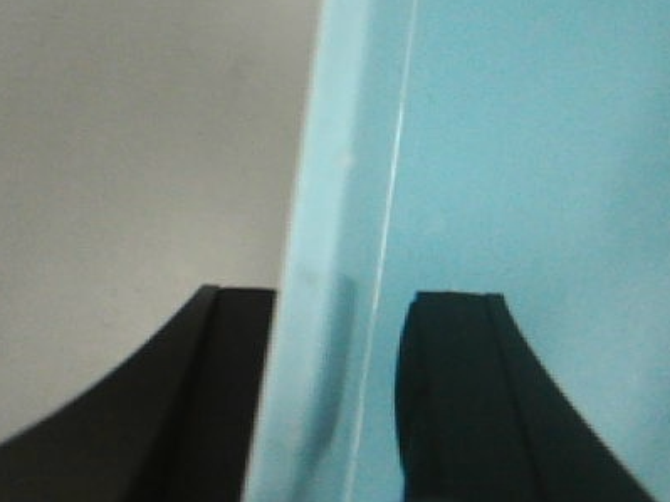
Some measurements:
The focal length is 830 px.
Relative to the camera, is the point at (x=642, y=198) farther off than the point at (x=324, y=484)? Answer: yes
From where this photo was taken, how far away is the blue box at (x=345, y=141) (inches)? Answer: 8.5 in
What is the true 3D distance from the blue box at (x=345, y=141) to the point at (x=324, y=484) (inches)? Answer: 3.5 in
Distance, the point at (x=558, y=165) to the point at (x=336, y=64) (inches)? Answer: 2.6 in
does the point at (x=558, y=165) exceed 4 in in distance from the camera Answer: yes
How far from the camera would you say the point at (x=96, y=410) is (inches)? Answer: 3.3 in
